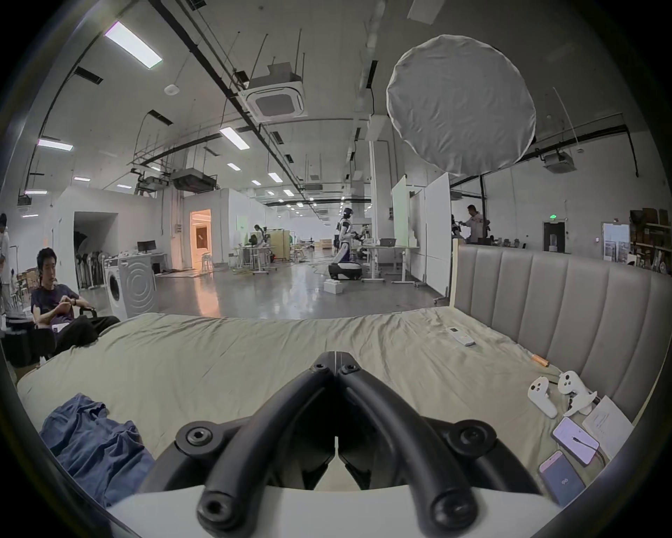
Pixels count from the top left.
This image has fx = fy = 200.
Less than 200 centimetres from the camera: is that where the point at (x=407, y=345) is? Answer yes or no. Yes.
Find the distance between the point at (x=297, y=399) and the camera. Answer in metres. 0.067 metres.
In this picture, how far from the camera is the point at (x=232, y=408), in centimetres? 36.3 centimetres.
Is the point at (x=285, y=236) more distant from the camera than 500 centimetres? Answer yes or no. Yes.
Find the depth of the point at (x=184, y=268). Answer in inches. 241.7 inches.
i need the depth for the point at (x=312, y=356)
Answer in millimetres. 636 millimetres.
